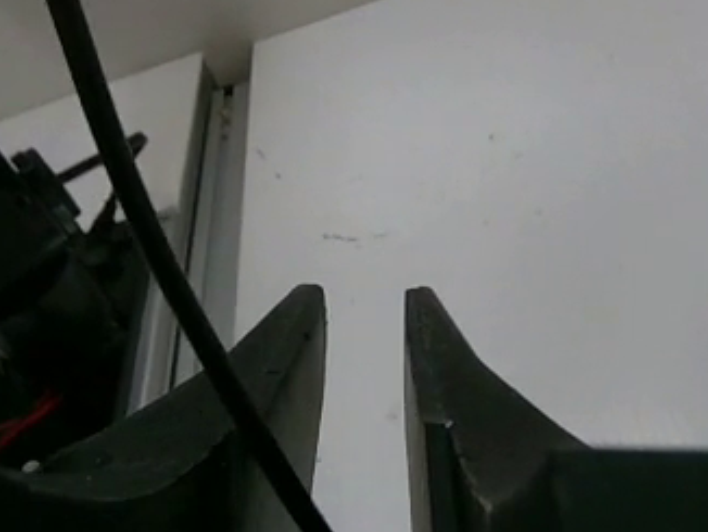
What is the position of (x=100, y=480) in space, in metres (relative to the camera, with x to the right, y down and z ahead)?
(-0.012, 0.010, 0.040)

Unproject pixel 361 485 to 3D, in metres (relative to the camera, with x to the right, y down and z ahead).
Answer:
(0.004, 0.093, 0.373)

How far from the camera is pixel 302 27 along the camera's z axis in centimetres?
67.8

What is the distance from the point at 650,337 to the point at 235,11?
440 mm

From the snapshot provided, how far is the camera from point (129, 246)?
0.539 m

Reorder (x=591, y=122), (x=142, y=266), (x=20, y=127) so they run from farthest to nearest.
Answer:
(x=20, y=127), (x=142, y=266), (x=591, y=122)

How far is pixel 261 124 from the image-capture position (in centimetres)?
59.7

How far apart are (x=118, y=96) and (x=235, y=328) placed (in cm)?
30.5

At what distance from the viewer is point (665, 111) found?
46.2 centimetres

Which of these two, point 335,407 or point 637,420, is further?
point 335,407

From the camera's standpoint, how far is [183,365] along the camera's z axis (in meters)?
0.474

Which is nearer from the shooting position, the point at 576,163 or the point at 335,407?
the point at 335,407

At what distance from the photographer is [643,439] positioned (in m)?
0.342

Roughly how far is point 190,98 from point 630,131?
1.097ft

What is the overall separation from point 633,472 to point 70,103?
2.396ft

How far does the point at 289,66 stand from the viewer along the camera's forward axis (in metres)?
0.642

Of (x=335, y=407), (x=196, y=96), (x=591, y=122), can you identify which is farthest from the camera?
(x=196, y=96)

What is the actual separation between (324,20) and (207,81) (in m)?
0.106

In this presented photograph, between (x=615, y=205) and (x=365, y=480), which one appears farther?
(x=615, y=205)

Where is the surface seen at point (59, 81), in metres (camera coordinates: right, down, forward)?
(-0.243, -0.153, 0.705)

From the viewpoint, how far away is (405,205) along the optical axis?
48.7 centimetres

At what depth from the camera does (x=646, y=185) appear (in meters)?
0.430

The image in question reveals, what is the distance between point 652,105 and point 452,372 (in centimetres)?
41.5
